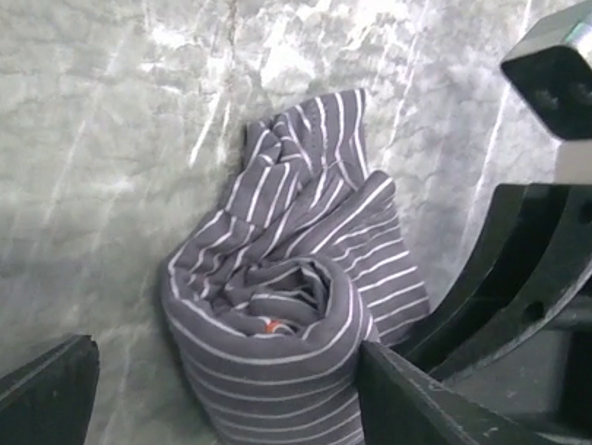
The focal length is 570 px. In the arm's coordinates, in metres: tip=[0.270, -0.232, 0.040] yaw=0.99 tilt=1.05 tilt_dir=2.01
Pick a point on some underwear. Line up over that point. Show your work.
Underwear: pixel (285, 324)
Spot straight below the gripper: (199, 345)
Error right in the image ≈ 0.026 m
Error up in the image ≈ 0.005 m
Image right, in the arm's axes = (cos(yaw), sin(yaw)) = (cos(0.99), sin(0.99)) = (0.549, 0.836)
Image up, in the arm's axes = (-sin(yaw), cos(yaw)) = (-0.836, 0.549)
Move = error right × image right + error up × image up = 0.026 × (0.549, 0.836) + 0.005 × (-0.836, 0.549) = (0.010, 0.024) m
Goal = tip + move = (0.270, -0.232) + (0.010, 0.024) = (0.280, -0.208) m
Distance to move = √(0.010² + 0.024²) = 0.026 m
Lined up already (within 0.02 m)? 0.026 ≥ 0.02, so no
